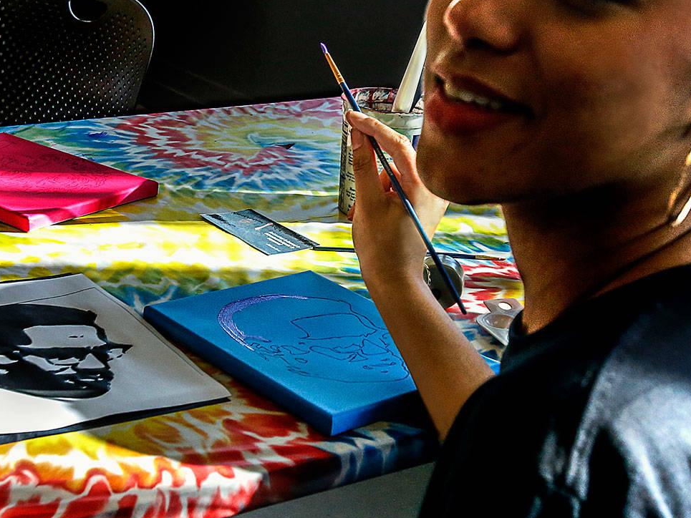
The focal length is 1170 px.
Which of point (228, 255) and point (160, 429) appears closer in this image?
point (160, 429)

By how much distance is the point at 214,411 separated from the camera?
1060 mm

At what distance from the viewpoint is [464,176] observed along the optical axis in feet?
2.61

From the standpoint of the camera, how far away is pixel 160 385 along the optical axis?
3.54ft

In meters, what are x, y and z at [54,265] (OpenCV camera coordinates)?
(-0.34, 0.01, 1.34)

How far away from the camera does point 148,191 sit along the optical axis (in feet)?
5.26

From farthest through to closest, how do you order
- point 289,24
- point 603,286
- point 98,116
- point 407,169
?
point 289,24
point 98,116
point 407,169
point 603,286

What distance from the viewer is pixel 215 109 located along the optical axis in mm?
2106

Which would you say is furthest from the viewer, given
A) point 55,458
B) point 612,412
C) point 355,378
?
point 355,378

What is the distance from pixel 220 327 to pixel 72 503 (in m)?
0.33

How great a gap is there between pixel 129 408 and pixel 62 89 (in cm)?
143

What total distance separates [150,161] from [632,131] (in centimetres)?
113

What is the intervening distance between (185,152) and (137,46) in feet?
2.12

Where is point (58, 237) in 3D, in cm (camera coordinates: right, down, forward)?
(-35, -3, 142)

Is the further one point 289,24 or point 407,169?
point 289,24

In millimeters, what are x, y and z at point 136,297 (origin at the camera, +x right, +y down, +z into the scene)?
(-229, 43, 1275)

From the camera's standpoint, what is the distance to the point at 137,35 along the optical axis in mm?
2383

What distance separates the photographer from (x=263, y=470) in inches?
38.4

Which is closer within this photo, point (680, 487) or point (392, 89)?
point (680, 487)

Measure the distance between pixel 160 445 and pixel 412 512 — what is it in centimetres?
152

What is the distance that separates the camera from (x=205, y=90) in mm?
5172

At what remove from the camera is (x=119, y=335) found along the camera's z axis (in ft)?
3.82

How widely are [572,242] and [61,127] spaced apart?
1.24 meters
